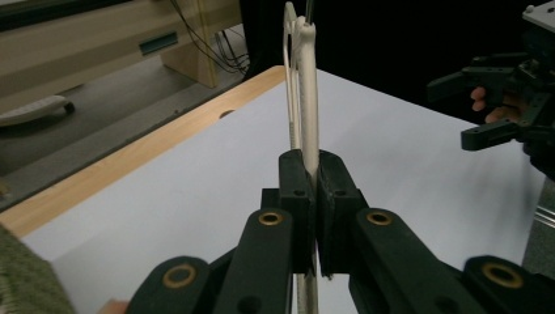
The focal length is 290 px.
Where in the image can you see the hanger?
(308,98)

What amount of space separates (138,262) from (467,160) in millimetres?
503

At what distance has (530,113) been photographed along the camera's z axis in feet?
0.828

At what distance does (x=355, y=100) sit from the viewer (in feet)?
1.937

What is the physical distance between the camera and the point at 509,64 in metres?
0.310

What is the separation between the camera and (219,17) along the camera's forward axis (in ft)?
5.364

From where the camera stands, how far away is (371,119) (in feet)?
1.770

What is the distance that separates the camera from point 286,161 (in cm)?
9.9

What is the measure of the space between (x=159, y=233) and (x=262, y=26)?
1.236 meters

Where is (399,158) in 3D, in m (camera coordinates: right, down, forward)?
(0.199, 0.003, 0.462)

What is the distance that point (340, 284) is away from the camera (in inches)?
12.57

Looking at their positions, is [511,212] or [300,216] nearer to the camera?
[300,216]

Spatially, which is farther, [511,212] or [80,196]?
[80,196]

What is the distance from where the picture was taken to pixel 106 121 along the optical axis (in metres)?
1.590

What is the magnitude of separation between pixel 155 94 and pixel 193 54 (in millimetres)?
349

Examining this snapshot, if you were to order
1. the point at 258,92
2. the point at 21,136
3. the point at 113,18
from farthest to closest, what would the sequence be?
the point at 21,136
the point at 113,18
the point at 258,92

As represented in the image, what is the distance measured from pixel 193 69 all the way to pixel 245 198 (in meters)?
1.659

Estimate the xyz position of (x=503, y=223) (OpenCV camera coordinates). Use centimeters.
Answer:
(29.6, 8.7, 36.9)
